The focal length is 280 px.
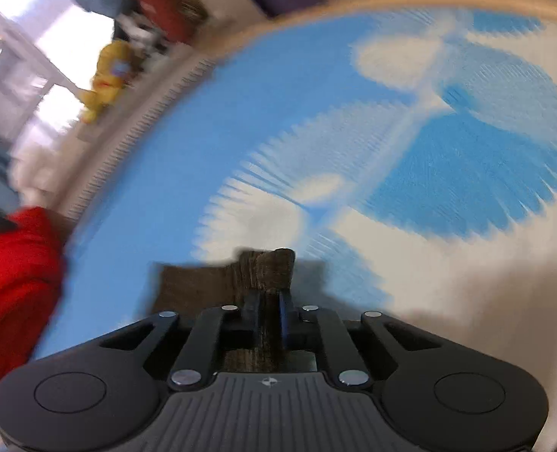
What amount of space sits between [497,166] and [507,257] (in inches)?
2.66

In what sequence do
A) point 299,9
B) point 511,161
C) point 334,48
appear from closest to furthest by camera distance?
point 511,161 < point 334,48 < point 299,9

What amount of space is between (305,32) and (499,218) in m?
0.521

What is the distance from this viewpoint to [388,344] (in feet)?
0.228

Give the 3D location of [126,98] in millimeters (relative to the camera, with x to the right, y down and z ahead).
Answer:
(-540, -458, 838)

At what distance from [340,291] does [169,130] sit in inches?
23.24

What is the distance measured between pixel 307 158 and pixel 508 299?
0.209m

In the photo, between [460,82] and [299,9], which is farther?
[299,9]

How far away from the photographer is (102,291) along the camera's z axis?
379 mm

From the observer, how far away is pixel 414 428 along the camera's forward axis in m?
0.038

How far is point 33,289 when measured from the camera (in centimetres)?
44.7

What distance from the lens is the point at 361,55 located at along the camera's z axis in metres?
0.317

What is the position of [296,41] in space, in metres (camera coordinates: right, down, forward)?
(0.037, -0.365, 0.475)

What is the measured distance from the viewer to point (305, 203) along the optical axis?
0.235 metres

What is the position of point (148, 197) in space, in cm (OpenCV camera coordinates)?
(-22.1, -4.8, 45.0)

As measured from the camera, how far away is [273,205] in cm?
25.7

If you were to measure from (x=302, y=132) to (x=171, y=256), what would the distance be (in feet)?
0.660

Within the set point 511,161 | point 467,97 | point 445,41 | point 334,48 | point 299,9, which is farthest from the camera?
point 299,9

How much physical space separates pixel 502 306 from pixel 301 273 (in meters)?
0.134

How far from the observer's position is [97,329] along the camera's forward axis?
1.085ft

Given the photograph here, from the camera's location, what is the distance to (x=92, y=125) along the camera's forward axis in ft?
3.275

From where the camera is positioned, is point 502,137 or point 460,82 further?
point 460,82

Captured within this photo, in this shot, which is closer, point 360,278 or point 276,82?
point 360,278
